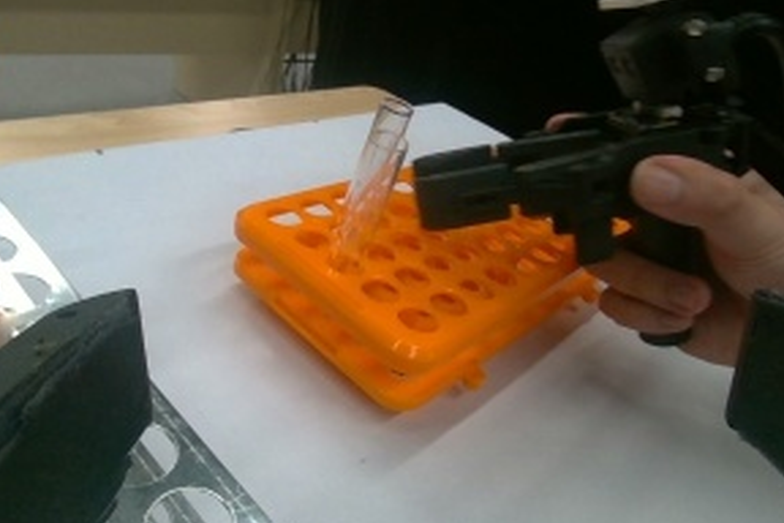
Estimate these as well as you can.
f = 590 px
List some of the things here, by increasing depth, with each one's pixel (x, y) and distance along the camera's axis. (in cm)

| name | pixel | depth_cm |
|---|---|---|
| clear glass test tube | [382, 156] | 22.9 |
| orange test tube rack | [417, 317] | 25.8 |

